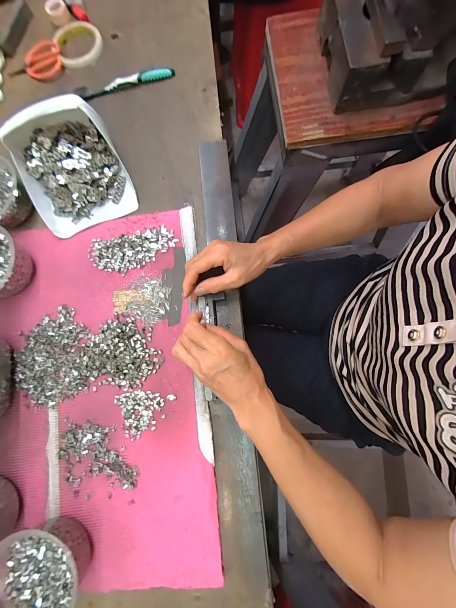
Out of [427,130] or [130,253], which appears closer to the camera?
[130,253]

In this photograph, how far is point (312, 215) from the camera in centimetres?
37.4

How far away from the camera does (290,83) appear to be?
489mm

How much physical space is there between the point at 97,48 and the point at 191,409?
0.692 m

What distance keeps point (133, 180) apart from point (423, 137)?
55.0 centimetres

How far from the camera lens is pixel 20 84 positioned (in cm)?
49.6

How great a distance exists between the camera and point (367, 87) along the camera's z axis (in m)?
0.427

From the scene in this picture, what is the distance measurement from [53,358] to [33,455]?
13.9cm

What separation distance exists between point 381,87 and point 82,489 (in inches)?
31.25

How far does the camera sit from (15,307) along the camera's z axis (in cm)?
39.9

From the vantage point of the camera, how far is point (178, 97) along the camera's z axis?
460 millimetres

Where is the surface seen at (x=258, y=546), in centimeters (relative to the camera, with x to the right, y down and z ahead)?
(4.0, 31.9, 32.9)

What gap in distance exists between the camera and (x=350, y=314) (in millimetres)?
440

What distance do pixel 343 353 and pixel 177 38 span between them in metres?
0.689

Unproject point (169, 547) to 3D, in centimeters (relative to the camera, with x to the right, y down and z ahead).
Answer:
(-7.6, 31.9, 32.7)

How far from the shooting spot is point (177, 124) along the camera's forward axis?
0.452 m

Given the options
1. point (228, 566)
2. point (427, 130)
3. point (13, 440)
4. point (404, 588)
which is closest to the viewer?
point (404, 588)

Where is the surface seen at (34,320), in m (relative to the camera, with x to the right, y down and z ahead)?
(-0.307, 0.027, 0.396)

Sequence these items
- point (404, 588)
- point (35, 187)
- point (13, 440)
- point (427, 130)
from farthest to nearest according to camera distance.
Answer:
point (427, 130)
point (35, 187)
point (13, 440)
point (404, 588)

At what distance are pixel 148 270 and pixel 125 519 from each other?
35.0 centimetres

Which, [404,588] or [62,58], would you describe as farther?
[62,58]

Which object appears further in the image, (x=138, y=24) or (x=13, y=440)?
(x=138, y=24)

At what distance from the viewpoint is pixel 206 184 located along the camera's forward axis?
417 mm
